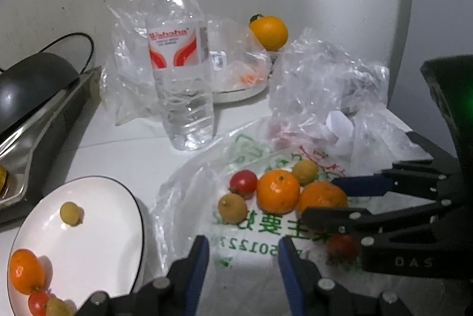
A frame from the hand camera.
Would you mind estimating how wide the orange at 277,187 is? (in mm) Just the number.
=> 38
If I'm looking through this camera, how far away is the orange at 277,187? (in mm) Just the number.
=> 183
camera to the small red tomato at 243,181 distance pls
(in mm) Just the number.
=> 199
